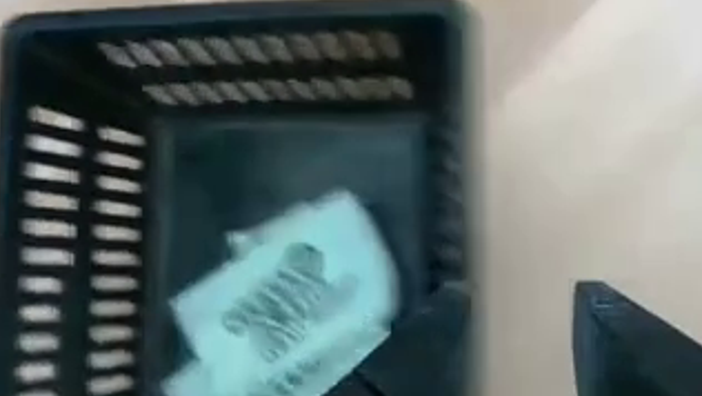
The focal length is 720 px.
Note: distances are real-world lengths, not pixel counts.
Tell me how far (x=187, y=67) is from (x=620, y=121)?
0.12 meters

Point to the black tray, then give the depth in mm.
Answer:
(72, 203), 198 mm

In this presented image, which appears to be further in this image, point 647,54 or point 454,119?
point 647,54

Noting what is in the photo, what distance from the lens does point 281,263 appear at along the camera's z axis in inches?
8.36

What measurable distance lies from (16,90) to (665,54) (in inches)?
6.81

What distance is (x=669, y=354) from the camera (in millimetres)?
75

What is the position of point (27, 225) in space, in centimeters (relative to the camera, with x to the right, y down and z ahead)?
(-7.7, 0.7, 18.3)

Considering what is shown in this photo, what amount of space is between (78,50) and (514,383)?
0.14 meters

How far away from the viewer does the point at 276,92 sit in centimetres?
20.6

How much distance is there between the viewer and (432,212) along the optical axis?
0.683 ft

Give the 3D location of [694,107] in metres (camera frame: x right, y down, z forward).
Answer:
(0.099, -0.026, 0.198)

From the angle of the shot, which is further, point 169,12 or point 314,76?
point 314,76

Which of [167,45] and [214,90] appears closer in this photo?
[167,45]

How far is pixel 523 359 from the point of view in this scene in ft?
0.66

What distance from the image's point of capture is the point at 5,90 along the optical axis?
0.588 ft

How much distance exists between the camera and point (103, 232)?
21.3 centimetres

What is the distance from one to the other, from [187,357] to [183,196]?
4.7cm

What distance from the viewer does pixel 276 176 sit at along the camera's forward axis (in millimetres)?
218
